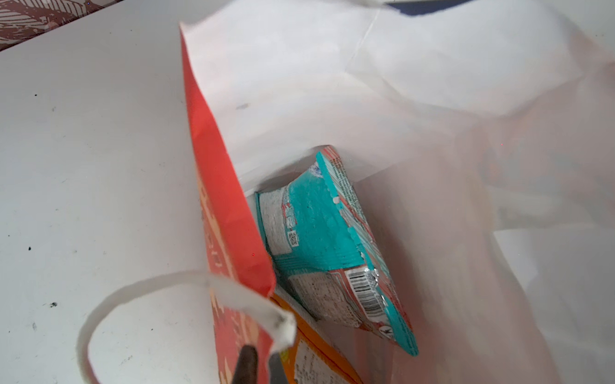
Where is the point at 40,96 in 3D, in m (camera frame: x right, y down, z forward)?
(-0.285, -0.095, 0.288)

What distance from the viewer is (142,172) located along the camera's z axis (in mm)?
304

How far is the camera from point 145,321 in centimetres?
28.7

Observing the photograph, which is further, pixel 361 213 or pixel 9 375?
pixel 9 375

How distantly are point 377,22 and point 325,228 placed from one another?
0.304 feet

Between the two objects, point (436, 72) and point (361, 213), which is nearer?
point (436, 72)

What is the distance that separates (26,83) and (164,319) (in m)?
0.276

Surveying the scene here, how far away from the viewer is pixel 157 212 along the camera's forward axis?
302 millimetres

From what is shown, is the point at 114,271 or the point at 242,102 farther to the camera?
the point at 114,271

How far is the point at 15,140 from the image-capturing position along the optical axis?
277 millimetres

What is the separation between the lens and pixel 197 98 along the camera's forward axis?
0.084 meters

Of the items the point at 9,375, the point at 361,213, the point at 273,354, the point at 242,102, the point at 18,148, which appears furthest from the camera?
the point at 18,148

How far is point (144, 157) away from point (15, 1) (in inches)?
7.81

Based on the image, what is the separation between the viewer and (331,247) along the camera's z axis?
0.523 ft

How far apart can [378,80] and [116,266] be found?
0.295m

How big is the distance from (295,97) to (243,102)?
0.020 metres

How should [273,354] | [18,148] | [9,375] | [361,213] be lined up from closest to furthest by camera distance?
1. [273,354]
2. [361,213]
3. [9,375]
4. [18,148]

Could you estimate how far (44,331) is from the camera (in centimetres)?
26.4

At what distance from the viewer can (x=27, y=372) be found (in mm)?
257

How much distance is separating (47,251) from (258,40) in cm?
32.2

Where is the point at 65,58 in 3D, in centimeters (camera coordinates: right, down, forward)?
(-26.5, -13.7, 29.9)

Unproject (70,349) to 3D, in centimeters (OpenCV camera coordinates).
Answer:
(-22.5, 14.0, 26.8)

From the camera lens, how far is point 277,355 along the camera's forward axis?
0.289ft
